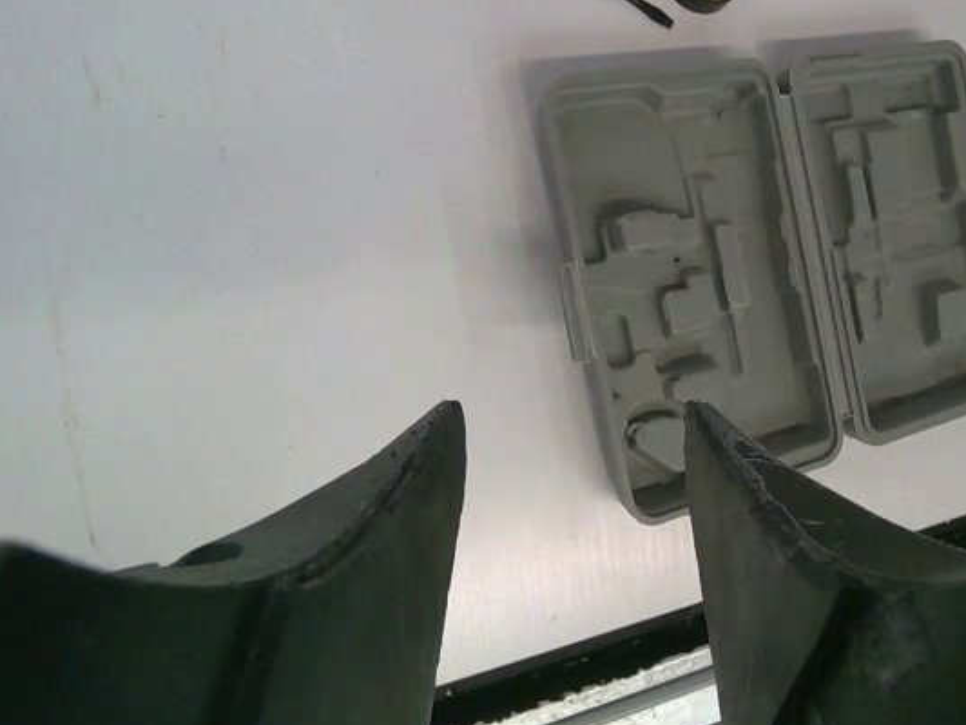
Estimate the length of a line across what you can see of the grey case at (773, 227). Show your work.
Actual span ≈ 20.0 cm
Edges: (744, 62), (815, 465)
Apparent span = √((815 − 744)² + (465 − 62)²) = 409 px
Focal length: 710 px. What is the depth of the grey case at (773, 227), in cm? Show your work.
Depth = focal length × actual span / apparent span = 710 × 20.0 / 409 = 34.7 cm
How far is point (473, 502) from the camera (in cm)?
31.1
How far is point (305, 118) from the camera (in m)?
0.289
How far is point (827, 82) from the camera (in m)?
0.368
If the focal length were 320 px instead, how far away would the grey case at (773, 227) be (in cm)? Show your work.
Depth = focal length × actual span / apparent span = 320 × 20.0 / 409 = 15.6 cm
